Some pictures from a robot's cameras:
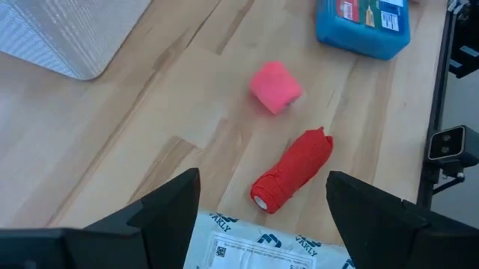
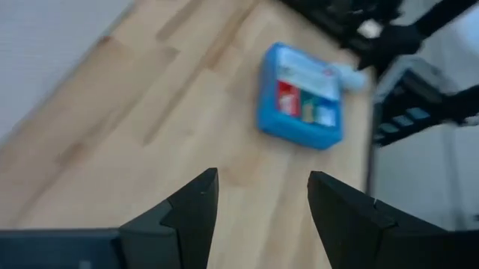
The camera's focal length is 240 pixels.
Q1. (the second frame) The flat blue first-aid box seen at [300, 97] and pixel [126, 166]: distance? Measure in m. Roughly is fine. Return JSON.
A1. {"answer_m": 0.28}

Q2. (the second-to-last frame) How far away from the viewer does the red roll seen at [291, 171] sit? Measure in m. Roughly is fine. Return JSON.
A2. {"answer_m": 0.30}

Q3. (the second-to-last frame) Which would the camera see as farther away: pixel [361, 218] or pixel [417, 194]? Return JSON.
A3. {"answer": "pixel [417, 194]"}

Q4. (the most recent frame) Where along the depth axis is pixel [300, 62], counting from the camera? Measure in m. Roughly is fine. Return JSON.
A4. {"answer_m": 0.43}

